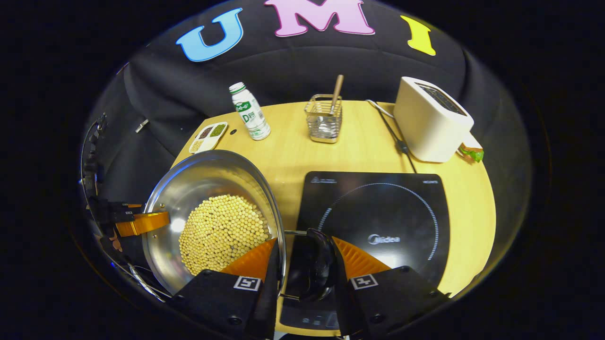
The estimated depth of the spot at pixel (366, 275) from the camera is 6.1 centimeters.
In camera coordinates, the induction cooktop at (377, 222) has a depth of 20.3 centimeters.
Looking through the camera, the spot at pixel (401, 73) is about 40.9 centimeters away.
From where the picture was taken, the spot at pixel (272, 163) is about 38.1 centimeters away.
Taking depth into account, the spot at pixel (272, 163) and the induction cooktop at (377, 222) are 28.6 centimeters apart.
From the camera's viewpoint, the farther of the spot at pixel (196, 162) and the spot at pixel (278, 240) is the spot at pixel (196, 162).
The spot at pixel (364, 133) is at a depth of 38.1 centimeters.
The spot at pixel (391, 253) sits 16.8 centimeters from the camera.
